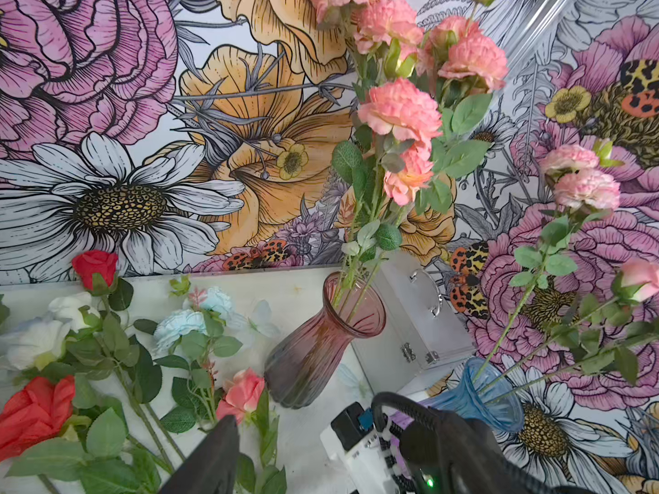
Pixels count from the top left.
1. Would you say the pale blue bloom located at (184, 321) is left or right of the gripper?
Should be left.
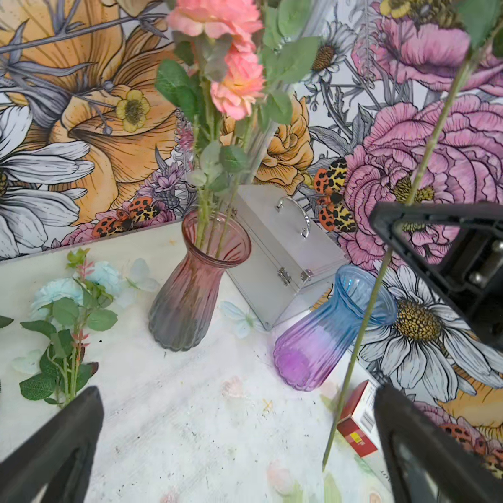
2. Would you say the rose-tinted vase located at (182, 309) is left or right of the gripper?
Should be left.
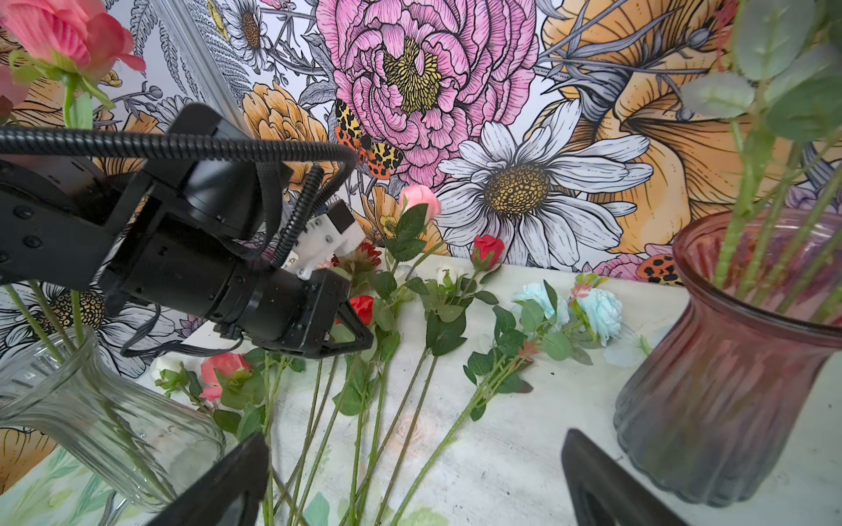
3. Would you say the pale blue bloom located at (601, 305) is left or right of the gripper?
Should be right.
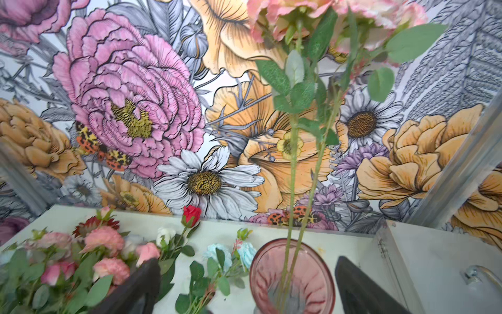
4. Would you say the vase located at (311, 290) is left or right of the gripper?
Should be right.
